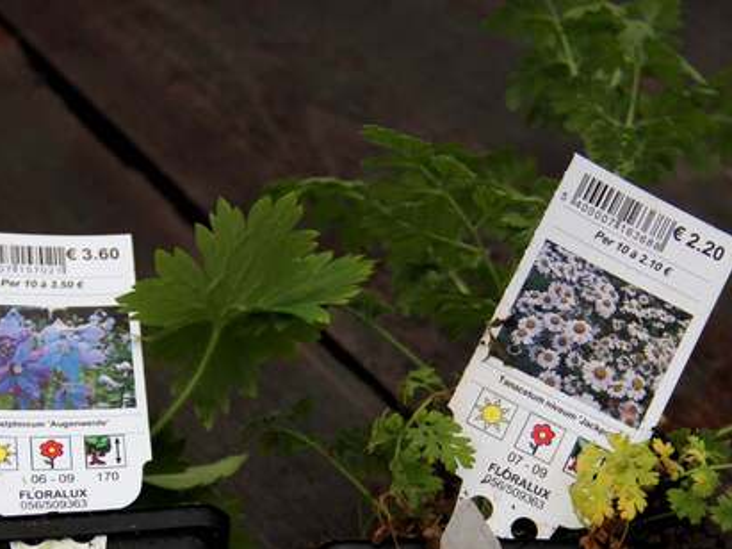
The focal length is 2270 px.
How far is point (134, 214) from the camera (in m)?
0.739
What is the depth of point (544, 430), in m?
0.598
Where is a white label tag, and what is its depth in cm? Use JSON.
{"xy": [585, 341], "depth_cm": 60.2}
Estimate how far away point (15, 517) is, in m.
0.584
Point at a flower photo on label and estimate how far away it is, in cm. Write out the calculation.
Pixel: (590, 334)
Endpoints: (517, 296), (663, 373)
Span in pixels = √((663 − 517)² + (373 − 296)²) = 165 px
Physical span ≈ 4.4 cm
Depth = focal length × physical span ÷ span in pixels = 2270 × 4.4 ÷ 165 = 60.5 cm
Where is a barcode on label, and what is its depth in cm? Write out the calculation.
Pixel: (626, 211)
Endpoints: (579, 184), (670, 237)
Span in pixels = √((670 − 579)² + (237 − 184)²) = 105 px
Physical span ≈ 2.8 cm
Depth = focal length × physical span ÷ span in pixels = 2270 × 2.8 ÷ 105 = 60.5 cm
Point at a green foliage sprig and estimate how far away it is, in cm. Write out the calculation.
Pixel: (232, 327)
Endpoints: (168, 491), (285, 195)
Span in pixels = √((285 − 168)² + (491 − 195)²) = 318 px
Physical span ≈ 8.2 cm
Depth = focal length × physical span ÷ span in pixels = 2270 × 8.2 ÷ 318 = 58.5 cm
